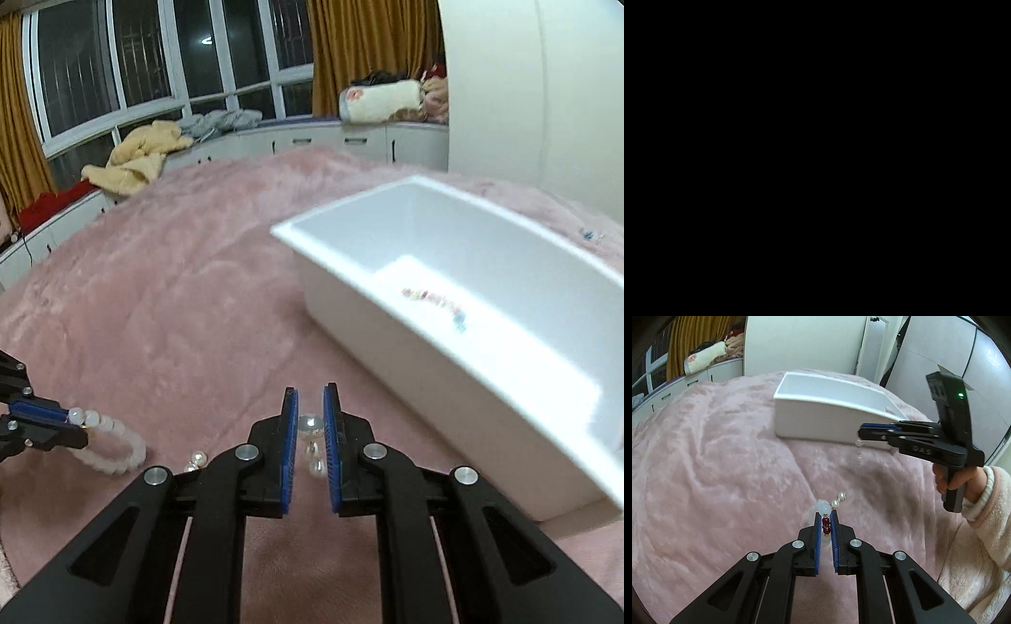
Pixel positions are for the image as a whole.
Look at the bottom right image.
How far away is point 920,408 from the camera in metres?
1.338

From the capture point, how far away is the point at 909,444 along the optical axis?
128 millimetres

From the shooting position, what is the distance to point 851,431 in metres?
0.285

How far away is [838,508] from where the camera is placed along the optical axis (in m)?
0.212

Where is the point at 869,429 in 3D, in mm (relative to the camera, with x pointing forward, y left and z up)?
(183, -64, 68)

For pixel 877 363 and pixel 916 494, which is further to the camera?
pixel 877 363

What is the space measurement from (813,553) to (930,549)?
0.273 m

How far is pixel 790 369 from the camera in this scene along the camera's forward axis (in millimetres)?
1022

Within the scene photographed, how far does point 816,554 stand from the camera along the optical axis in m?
0.075

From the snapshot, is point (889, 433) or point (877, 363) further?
point (877, 363)

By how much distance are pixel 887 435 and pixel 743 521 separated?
20.8cm

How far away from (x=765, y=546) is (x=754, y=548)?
1.4cm

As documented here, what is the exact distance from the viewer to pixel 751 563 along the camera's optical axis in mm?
60

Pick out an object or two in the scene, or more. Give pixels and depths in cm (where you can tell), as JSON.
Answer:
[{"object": "pale bead", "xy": [823, 507]}, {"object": "fluffy sleeve", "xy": [987, 496]}, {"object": "dark red beads", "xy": [826, 526], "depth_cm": 11.4}, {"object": "pink blanket", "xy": [715, 470], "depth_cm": 18.1}, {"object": "earring", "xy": [859, 448], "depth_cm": 30.9}, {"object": "white box", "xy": [822, 420], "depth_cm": 25.7}]

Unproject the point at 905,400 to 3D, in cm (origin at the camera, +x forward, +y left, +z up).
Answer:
(146.2, -107.2, 102.0)

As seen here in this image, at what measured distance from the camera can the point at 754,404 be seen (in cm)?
32.9

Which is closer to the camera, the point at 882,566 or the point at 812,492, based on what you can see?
the point at 882,566

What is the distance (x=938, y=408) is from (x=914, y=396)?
1.794 m
